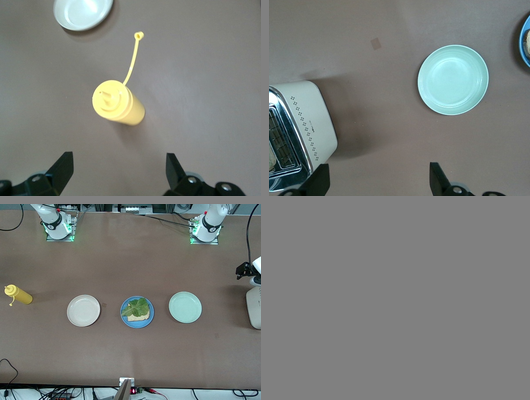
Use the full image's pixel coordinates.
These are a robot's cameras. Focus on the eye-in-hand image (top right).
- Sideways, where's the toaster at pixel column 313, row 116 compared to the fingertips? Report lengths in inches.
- 7.7 in to the left
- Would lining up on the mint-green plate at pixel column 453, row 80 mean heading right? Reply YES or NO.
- YES
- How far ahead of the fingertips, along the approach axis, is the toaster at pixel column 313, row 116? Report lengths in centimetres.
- around 28.3 cm
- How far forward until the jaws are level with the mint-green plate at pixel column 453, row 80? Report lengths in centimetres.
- around 34.4 cm
